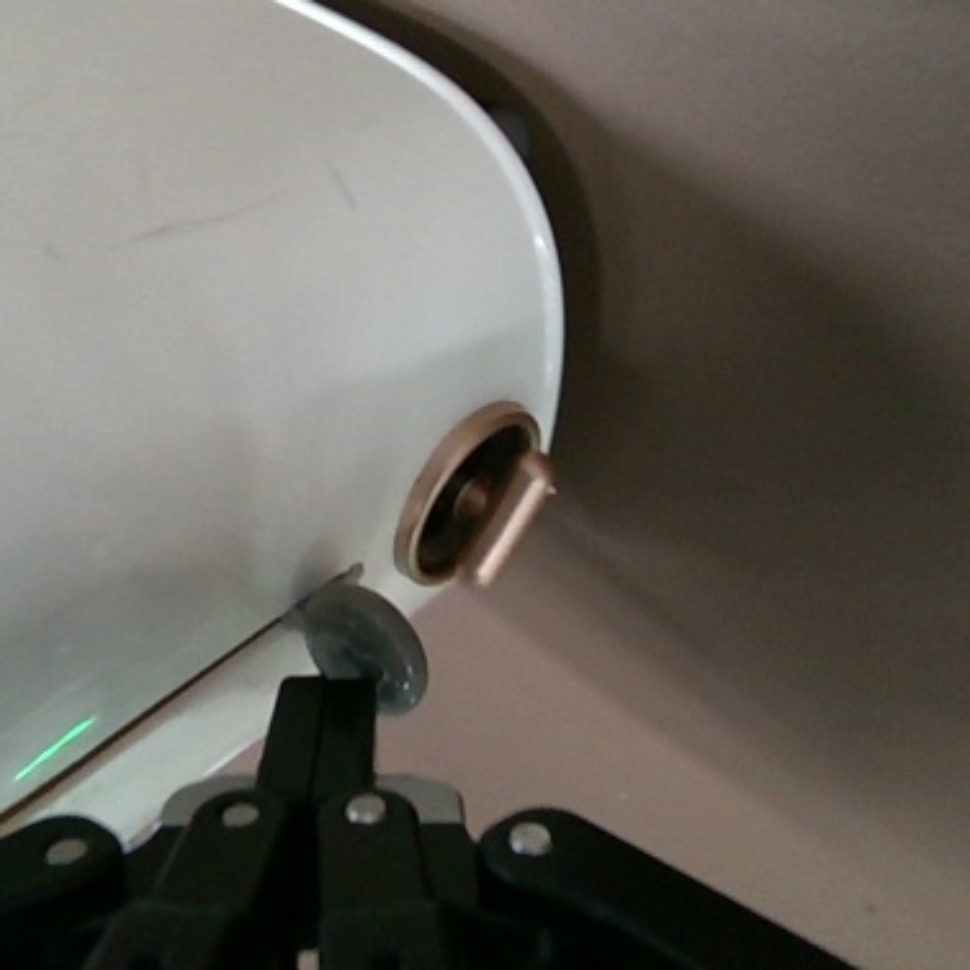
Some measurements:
(1) how big is the brass-coloured round dial lengthwise
In centimetres, please. Reply in plain English.
Solution: It's about 4 centimeters long.
(2) Which object lies further away from the lens, the small pale grey toaster button or the brass-coloured round dial? Reply in plain English.
Solution: The brass-coloured round dial, I'd say.
